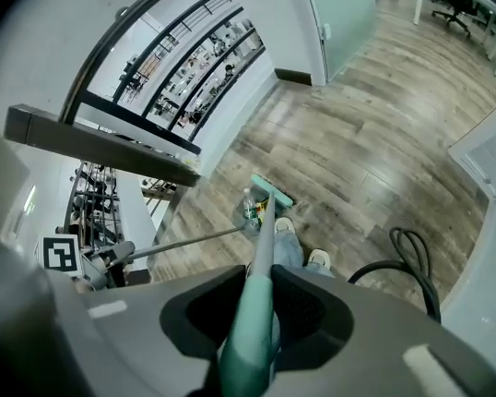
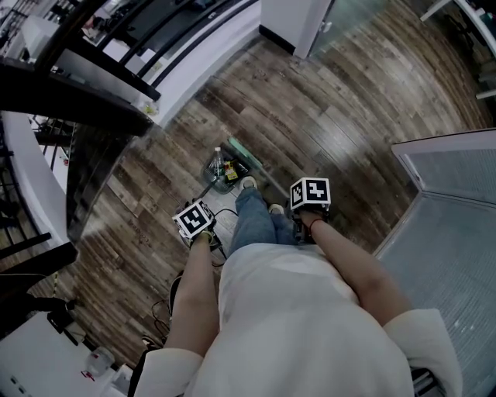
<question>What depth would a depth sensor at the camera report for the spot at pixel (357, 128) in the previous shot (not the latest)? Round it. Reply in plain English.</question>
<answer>That's 24 in.</answer>
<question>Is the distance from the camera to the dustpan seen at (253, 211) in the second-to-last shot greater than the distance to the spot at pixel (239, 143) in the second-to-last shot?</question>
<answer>No</answer>
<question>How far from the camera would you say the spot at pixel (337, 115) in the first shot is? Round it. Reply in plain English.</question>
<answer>I'd say 26 in.</answer>
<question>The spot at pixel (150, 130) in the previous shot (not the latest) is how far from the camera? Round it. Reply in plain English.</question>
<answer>Close to 28 in.</answer>
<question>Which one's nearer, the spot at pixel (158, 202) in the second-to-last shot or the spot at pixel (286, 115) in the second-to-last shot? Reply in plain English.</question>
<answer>The closer one is the spot at pixel (286, 115) in the second-to-last shot.</answer>
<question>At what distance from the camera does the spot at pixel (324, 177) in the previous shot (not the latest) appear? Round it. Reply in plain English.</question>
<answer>26 in from the camera.</answer>
